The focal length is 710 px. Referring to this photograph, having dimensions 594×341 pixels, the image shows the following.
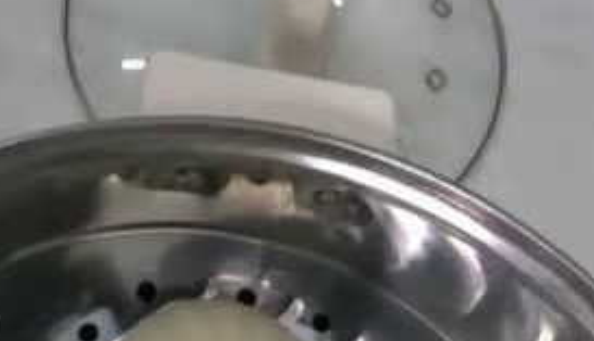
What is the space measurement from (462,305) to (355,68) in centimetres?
26.7

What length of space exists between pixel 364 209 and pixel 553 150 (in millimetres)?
304

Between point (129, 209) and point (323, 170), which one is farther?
point (129, 209)

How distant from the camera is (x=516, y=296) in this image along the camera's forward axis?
211mm

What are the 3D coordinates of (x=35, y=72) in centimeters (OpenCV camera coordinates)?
(-15.7, -6.0, 42.0)

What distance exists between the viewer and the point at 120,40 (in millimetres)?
439

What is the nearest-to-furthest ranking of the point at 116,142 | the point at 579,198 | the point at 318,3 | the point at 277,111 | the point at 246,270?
1. the point at 116,142
2. the point at 277,111
3. the point at 246,270
4. the point at 318,3
5. the point at 579,198

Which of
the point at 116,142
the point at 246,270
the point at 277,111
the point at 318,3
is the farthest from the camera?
the point at 318,3

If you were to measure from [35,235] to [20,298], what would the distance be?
0.077 ft

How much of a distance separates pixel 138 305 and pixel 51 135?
7.9cm

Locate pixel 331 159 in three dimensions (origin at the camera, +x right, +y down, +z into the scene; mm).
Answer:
(9, -3, 206)

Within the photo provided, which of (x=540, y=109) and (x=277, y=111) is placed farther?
(x=540, y=109)

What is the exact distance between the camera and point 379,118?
0.232m

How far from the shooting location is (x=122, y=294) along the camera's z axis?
0.236 metres

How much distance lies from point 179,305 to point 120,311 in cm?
3.1

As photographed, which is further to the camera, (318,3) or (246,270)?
(318,3)

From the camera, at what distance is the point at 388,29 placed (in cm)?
49.0

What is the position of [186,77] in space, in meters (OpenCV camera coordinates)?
(-0.035, -0.029, 0.223)

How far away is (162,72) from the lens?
0.222 m

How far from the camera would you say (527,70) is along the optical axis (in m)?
0.506

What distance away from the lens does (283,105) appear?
0.224 metres

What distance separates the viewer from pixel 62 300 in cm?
23.1

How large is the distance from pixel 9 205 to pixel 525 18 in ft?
1.369
